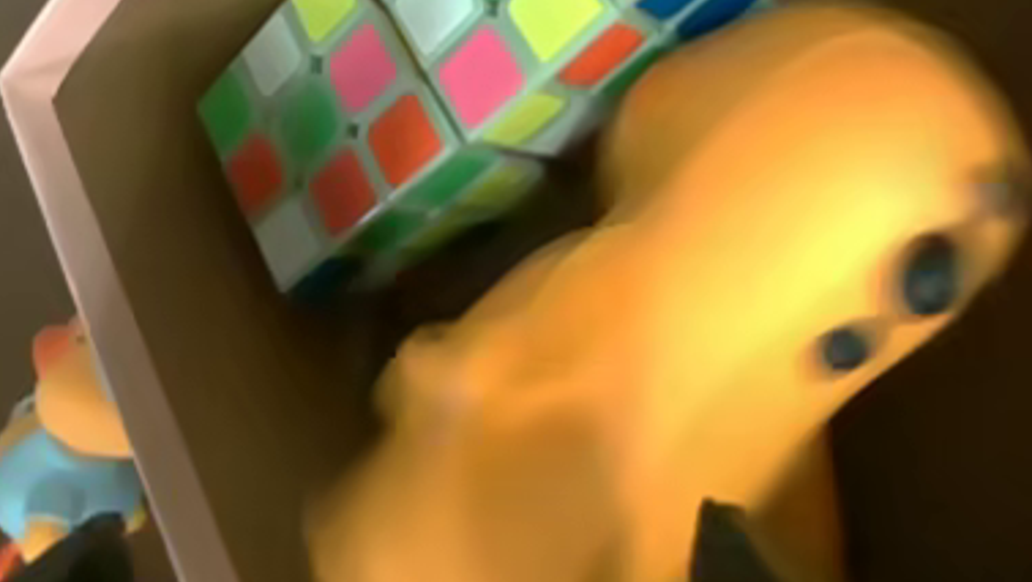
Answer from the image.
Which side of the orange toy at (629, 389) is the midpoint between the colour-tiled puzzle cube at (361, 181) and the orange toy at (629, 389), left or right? Left
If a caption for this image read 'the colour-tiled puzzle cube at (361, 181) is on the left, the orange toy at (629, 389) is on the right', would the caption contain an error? No
